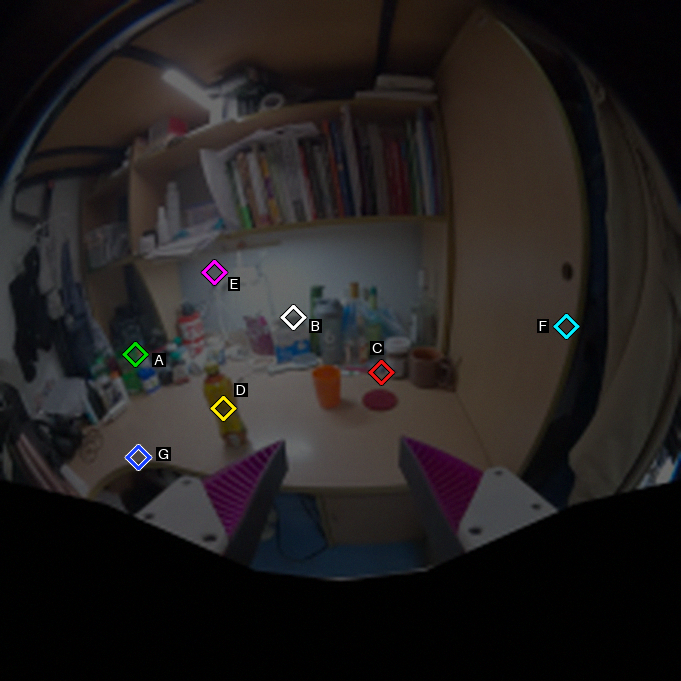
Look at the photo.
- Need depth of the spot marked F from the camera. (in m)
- 0.251 metres, roughly.
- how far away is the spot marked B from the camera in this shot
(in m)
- I'd say 0.907 metres.
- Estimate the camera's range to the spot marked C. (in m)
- Somewhere near 0.848 metres.
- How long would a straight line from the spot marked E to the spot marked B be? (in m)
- Close to 0.469 metres.
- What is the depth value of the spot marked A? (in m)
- I'd estimate 0.729 metres.
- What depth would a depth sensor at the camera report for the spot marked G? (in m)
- Roughly 0.467 metres from the viewpoint.
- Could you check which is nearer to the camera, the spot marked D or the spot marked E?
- The closer one is the spot marked D.
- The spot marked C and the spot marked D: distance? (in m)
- Best guess: 0.510 metres.
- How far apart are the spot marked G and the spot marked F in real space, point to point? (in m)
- Around 0.902 metres, point to point.
